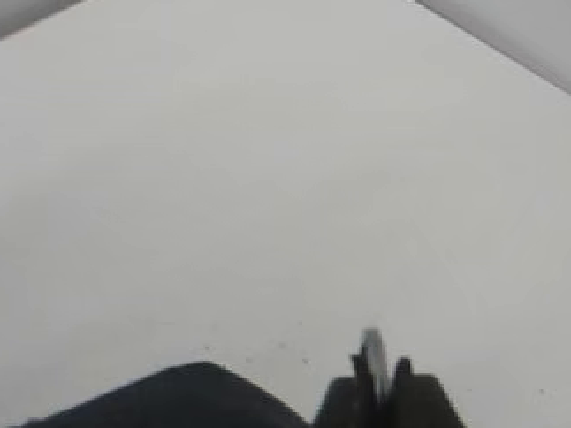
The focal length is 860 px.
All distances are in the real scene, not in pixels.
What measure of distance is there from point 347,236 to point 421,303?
0.217ft

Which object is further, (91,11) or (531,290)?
(91,11)

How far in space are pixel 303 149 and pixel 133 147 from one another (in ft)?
0.388

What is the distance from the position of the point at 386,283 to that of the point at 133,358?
5.24 inches

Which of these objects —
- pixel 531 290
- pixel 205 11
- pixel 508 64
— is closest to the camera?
pixel 531 290

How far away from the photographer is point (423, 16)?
0.599 m

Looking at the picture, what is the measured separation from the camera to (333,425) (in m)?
0.099

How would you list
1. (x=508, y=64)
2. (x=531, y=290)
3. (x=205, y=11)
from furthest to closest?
(x=205, y=11)
(x=508, y=64)
(x=531, y=290)

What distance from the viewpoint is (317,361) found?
414 mm

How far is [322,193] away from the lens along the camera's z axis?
0.498m

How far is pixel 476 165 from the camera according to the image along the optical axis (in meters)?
0.480

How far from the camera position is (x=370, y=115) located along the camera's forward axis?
1.763 ft

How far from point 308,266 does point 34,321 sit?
0.497 ft

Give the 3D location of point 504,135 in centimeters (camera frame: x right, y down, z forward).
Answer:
(12.6, -4.6, 49.1)

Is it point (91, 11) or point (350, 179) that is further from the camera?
point (91, 11)

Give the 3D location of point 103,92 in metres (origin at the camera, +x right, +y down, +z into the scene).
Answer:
(-0.127, -0.085, 0.637)

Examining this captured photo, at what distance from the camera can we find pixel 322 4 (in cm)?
64.6

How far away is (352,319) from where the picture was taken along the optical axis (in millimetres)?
427

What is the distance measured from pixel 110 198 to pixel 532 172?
0.255 m

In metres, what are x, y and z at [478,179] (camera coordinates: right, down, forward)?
(0.106, -0.019, 0.471)

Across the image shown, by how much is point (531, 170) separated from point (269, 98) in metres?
0.192

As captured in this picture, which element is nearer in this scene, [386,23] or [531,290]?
[531,290]

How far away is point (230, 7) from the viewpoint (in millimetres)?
676
